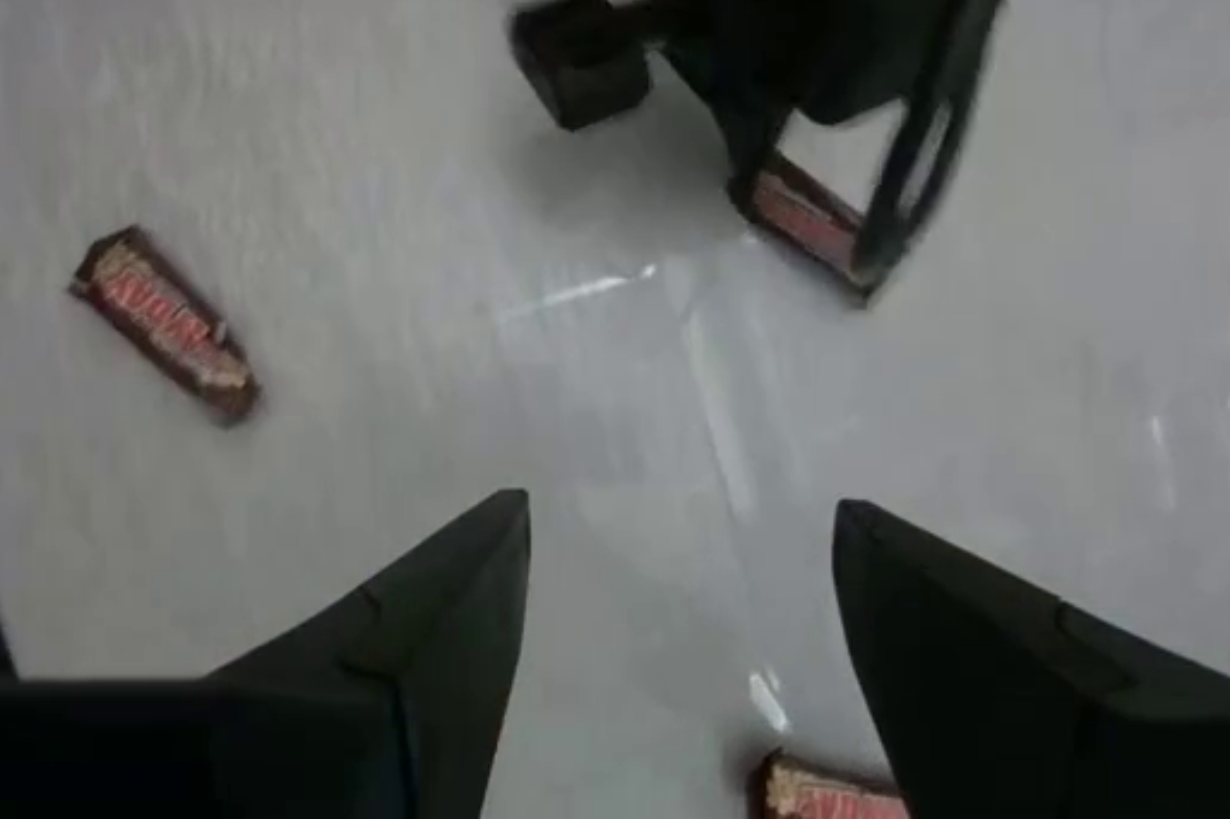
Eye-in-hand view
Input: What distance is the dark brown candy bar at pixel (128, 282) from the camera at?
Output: 30.4 centimetres
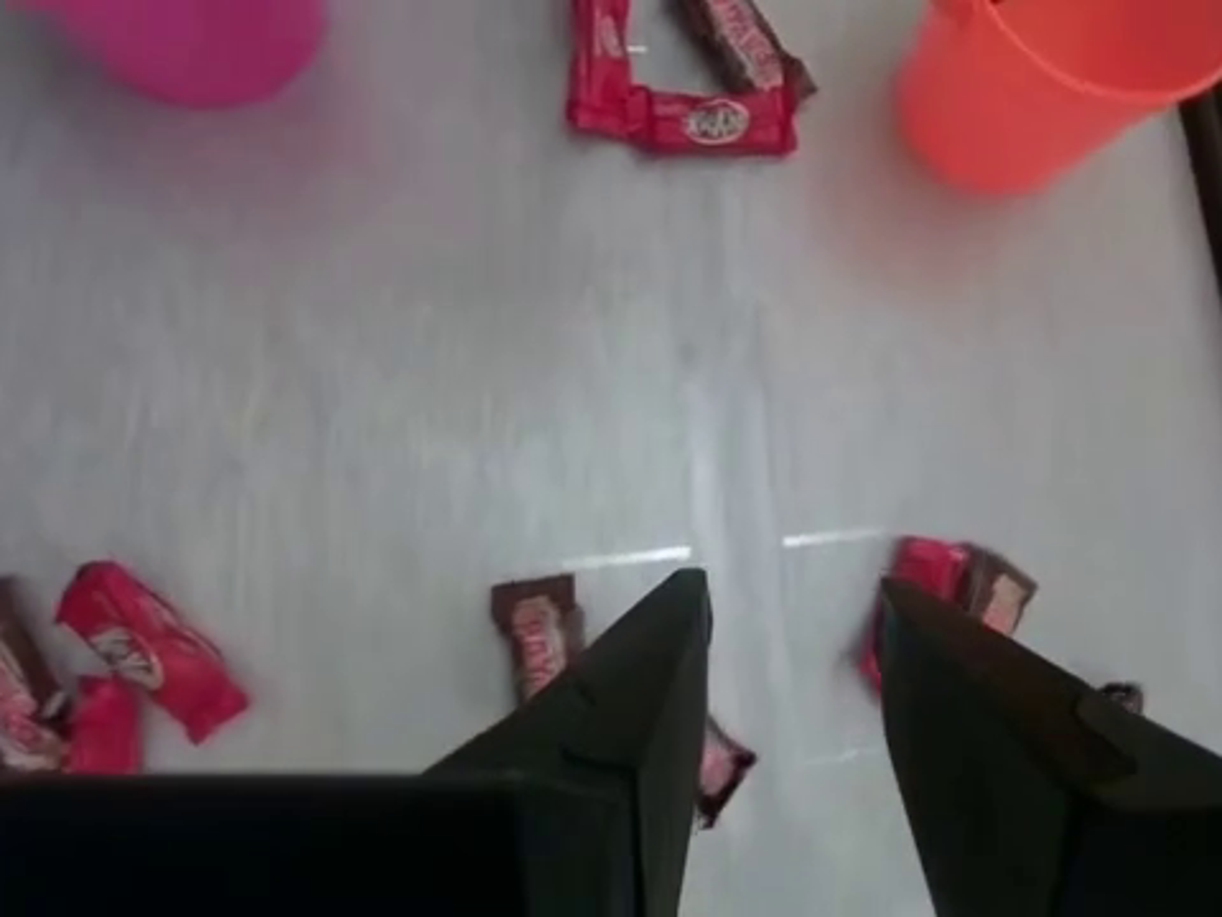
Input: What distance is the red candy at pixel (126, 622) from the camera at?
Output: 32.7 centimetres
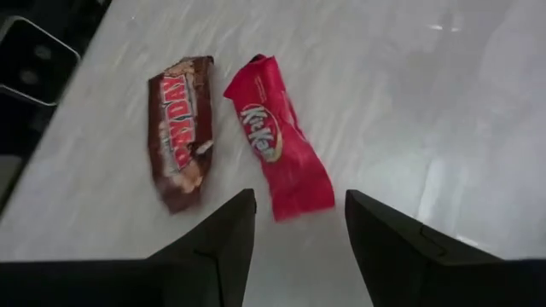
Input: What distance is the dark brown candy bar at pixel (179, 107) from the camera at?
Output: 14.1 centimetres
